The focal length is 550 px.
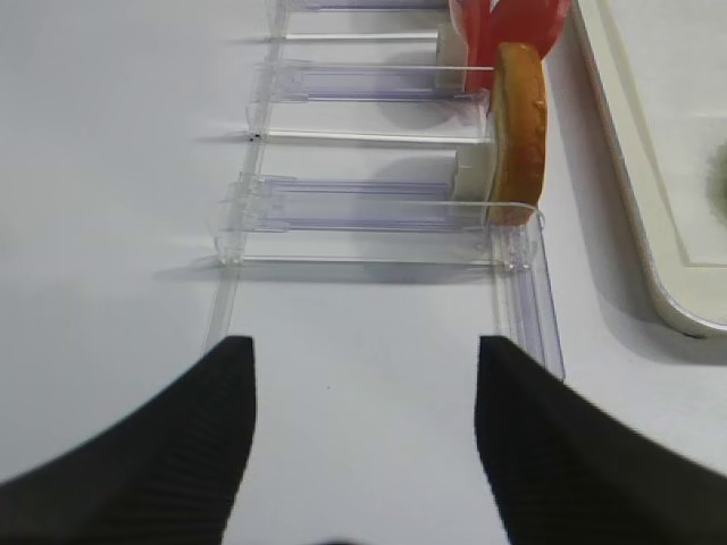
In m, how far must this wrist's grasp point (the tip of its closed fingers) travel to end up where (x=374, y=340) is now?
0.166

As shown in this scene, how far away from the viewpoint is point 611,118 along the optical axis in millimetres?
341

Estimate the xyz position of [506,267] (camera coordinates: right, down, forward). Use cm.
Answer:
(7.8, 1.1, 30.7)

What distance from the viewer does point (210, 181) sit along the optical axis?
352 mm

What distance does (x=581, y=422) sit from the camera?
8.3 cm

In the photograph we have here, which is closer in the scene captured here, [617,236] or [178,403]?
[178,403]

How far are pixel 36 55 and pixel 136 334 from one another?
270mm

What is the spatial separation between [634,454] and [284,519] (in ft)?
0.667

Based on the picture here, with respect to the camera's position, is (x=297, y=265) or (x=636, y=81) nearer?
(x=297, y=265)

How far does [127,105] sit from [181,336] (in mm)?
189

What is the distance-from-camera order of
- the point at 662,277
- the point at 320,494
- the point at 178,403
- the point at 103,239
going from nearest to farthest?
the point at 178,403 → the point at 320,494 → the point at 662,277 → the point at 103,239

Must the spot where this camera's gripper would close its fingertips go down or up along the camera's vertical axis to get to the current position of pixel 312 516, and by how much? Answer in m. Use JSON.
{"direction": "down", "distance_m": 0.088}

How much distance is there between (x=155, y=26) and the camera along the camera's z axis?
0.439m

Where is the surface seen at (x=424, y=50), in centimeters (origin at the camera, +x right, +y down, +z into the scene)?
(4.5, -14.7, 41.8)

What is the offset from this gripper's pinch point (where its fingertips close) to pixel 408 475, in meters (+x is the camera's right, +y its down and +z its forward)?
(0.018, 0.074, 0.127)

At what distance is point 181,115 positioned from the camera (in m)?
0.382

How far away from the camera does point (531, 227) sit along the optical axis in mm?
319

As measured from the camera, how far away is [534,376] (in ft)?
0.321

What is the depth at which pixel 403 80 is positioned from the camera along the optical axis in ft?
1.315

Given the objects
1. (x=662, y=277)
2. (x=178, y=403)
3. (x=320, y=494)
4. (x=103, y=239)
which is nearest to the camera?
(x=178, y=403)

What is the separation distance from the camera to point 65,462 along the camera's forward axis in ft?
0.225

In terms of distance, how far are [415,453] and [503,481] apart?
0.159 meters

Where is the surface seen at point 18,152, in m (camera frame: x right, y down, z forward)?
(-0.230, -0.063, 0.373)

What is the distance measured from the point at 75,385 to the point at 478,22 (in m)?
0.293

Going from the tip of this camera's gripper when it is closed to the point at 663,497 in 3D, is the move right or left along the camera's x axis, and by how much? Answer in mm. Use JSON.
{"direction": "right", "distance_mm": 32}

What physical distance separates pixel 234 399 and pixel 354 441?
17.1 centimetres

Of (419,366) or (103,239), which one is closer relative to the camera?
(419,366)
